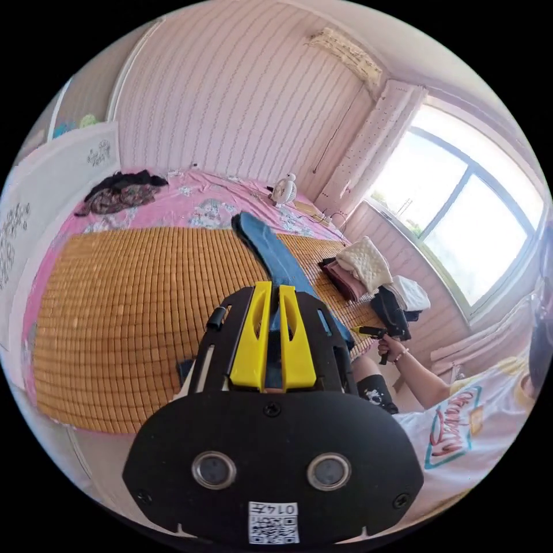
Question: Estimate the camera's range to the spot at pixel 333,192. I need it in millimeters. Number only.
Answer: 1856

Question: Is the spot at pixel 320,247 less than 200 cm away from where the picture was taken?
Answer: yes

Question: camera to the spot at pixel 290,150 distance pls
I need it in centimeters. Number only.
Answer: 147.2

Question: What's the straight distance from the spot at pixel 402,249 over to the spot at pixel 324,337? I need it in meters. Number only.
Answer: 1.879

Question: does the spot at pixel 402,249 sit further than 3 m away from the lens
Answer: no

